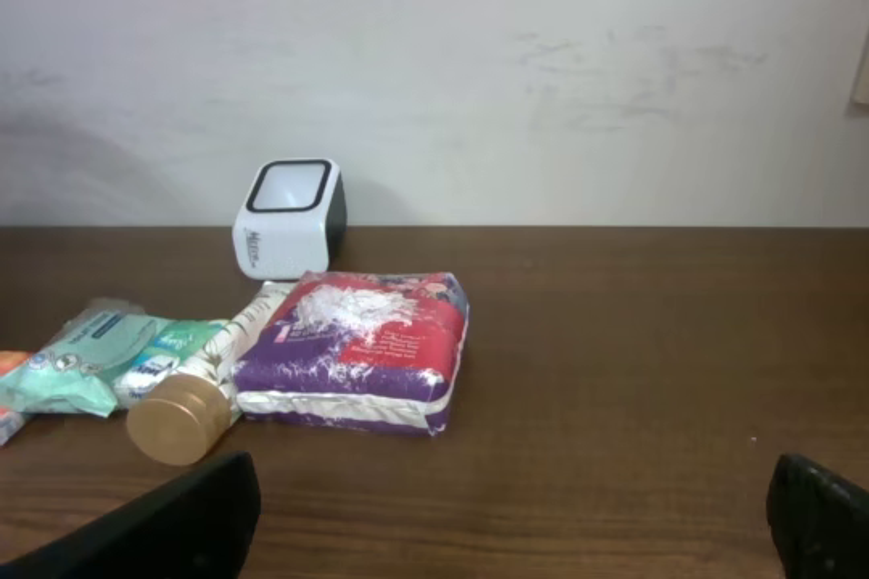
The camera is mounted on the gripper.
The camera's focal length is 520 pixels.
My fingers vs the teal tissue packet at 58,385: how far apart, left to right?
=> It comes to 0.293 m to the left.
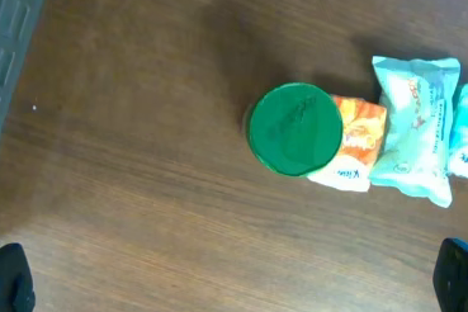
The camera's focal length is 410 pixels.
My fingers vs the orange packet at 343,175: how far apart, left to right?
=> It comes to 0.088 m to the right.
